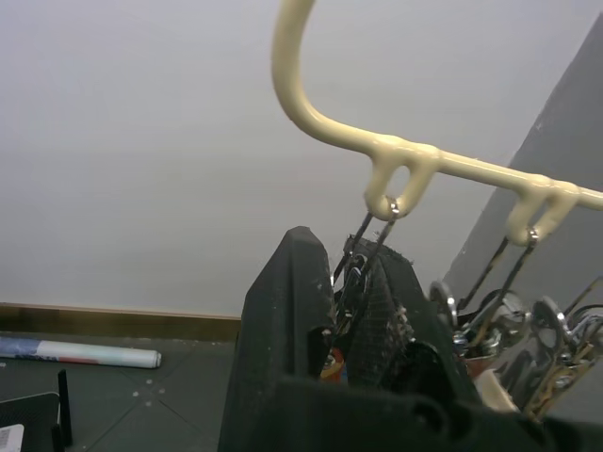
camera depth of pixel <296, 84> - 10.3cm
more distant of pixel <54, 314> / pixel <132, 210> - Pixel <54, 314>
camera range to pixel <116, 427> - 77.4cm
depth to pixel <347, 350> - 8.4cm
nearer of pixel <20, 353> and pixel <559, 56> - Pixel <559, 56>
